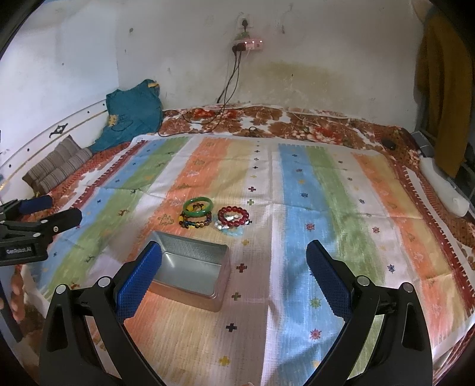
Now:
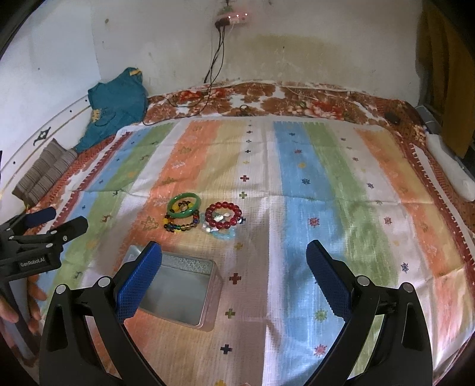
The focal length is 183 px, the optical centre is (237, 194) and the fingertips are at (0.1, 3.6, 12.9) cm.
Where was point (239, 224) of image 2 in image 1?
[246, 225]
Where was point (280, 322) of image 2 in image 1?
[280, 303]
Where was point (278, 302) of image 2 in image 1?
[279, 288]
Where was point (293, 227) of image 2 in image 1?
[292, 230]
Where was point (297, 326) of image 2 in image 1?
[295, 309]
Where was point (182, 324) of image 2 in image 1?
[191, 305]
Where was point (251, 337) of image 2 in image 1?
[254, 317]
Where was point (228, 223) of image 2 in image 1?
[237, 222]
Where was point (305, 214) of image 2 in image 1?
[302, 220]
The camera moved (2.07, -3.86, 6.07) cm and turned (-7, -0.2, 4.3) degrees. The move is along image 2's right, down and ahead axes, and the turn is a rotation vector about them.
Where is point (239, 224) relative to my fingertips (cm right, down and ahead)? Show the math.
In image 1: (246, 225)
Lens distortion: small
Without the rotation = (246, 225) rotated by (7, 0.2, -4.3) degrees = (248, 202)
Shift in y = 202 - 224 = -22 px
Pixels from centre = 202 - 194 = 8 px
Depth = (focal length × move down - pixels from centre × move ahead) / shift = (183 × (-3.86) - 8 × 6.07) / (-22) = (-706.38 - 48.56) / (-22) = -754.94 / (-22) = 34.3 cm
Right of the camera = (x - centre x) × depth / focal length = (239 - 237) × 34.3 / 183 = 0.4 cm
Down from the camera = (y - centre y) × depth / focal length = (224 - 194) × 34.3 / 183 = 5.6 cm
From the fingertips = (right, down, depth) - fingertips = (0.4, 5.6, 34.3) - (0.1, 3.6, 12.9) = (0.3, 2.0, 21.4) cm
Would the fingertips close on that exact spot? no
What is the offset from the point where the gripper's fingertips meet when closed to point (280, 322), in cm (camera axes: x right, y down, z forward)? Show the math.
In image 1: (280, 303)
Lens distortion: too large to triangulate
Depth by eye ≈ 19.7 cm
Right of the camera ≈ 5.9 cm
Down from the camera ≈ 17.2 cm
From the fingertips = (right, down, depth) - fingertips = (5.9, 17.2, 19.7) - (0.1, 3.6, 12.9) = (5.8, 13.6, 6.8) cm
Would the fingertips close on that exact spot? no
